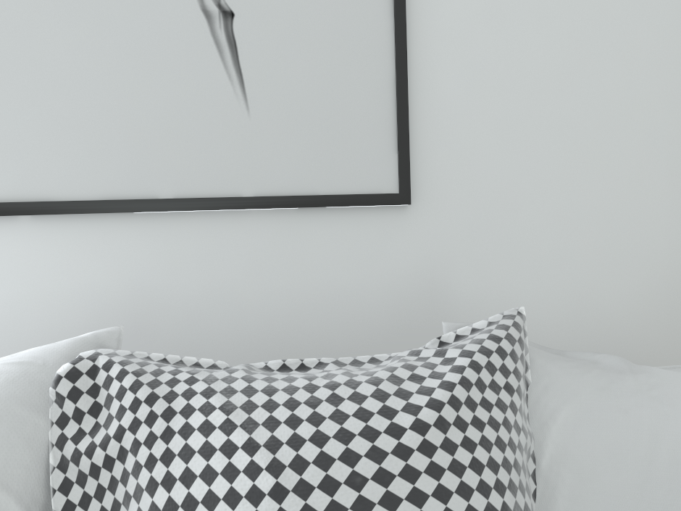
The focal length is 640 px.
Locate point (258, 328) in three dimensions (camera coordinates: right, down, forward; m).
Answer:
(-0.13, 0.12, 1.05)

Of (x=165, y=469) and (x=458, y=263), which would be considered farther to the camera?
(x=458, y=263)

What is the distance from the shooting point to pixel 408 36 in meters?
1.09

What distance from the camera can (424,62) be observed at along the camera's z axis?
110 centimetres

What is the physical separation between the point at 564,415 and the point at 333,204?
0.51 meters

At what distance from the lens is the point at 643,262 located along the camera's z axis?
1.22 meters

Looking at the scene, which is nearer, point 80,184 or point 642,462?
point 642,462

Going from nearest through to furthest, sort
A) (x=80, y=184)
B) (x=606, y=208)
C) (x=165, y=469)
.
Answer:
(x=165, y=469), (x=80, y=184), (x=606, y=208)

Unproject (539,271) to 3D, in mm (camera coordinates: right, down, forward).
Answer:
(364, 29, 1171)

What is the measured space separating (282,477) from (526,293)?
0.73m

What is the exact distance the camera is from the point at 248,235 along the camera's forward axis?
1.04 metres

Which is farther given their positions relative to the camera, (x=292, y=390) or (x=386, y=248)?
(x=386, y=248)

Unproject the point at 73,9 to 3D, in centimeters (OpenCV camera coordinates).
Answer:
(-39, -36, 96)

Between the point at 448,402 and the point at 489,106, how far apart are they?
0.66 m

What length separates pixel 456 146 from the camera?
1.12m

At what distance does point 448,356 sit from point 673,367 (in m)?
0.51

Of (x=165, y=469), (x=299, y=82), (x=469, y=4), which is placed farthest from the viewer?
(x=469, y=4)

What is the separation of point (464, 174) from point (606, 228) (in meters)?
0.30

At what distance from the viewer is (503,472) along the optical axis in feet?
2.02

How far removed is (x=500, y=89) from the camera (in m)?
1.14

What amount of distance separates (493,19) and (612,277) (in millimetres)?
526

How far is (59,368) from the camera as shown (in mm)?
650

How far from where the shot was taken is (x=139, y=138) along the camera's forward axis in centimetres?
99
